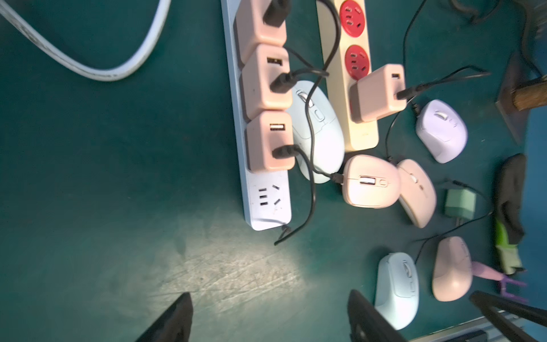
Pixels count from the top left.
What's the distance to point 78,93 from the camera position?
15.0 centimetres

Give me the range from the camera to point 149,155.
16.9 centimetres

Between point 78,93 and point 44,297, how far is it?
15.0 centimetres

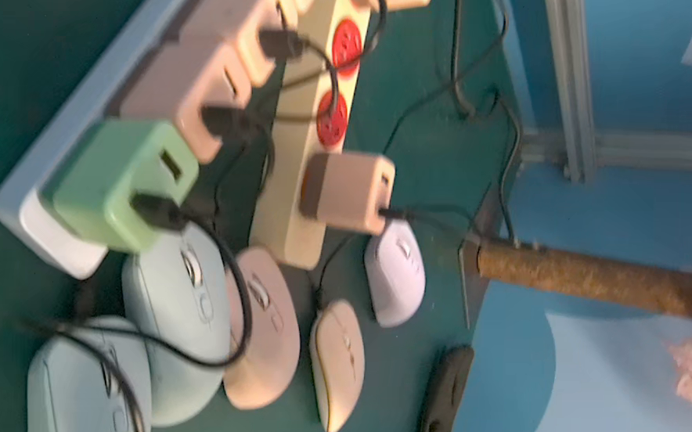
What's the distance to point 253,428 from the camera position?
37.5 centimetres

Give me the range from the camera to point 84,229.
17.2 centimetres

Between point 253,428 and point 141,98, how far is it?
26.3 centimetres

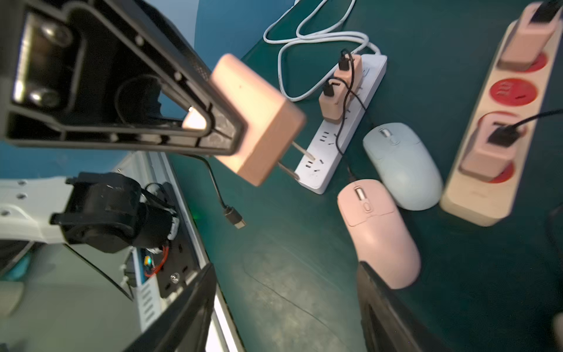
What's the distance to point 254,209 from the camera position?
31.8 centimetres

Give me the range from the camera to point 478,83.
26.8 centimetres

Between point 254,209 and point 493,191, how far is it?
28.2 centimetres

